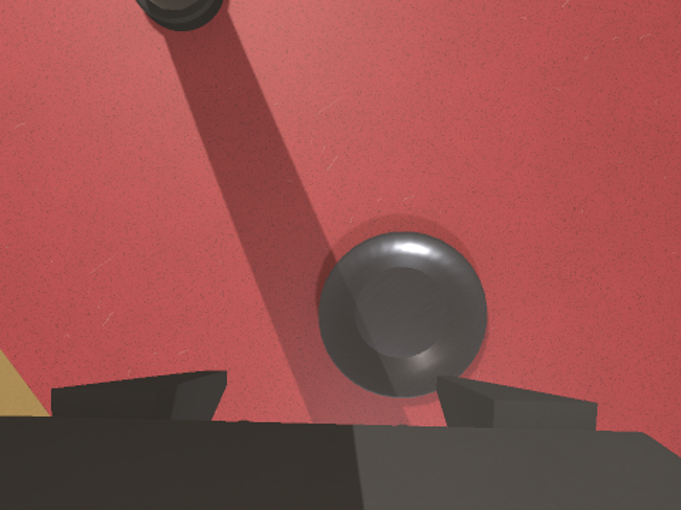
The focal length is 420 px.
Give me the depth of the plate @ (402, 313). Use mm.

436 millimetres

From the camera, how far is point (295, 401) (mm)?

448 millimetres

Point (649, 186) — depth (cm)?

42.7 centimetres

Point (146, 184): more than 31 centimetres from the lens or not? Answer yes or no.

yes

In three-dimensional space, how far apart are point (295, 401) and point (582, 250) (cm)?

34.2 centimetres

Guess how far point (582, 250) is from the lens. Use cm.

43.2 centimetres

